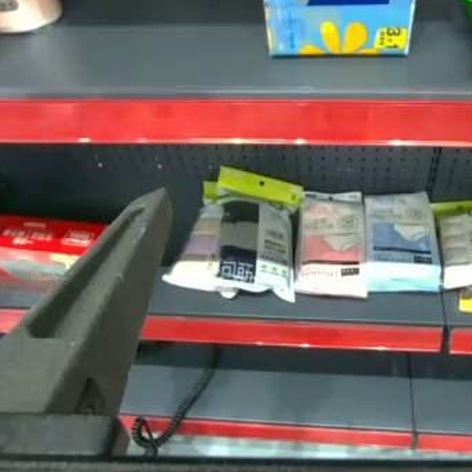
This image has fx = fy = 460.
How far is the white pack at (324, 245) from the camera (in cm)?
77.4
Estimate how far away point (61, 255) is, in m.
0.686
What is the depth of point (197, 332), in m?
0.752
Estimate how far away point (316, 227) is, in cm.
80.6
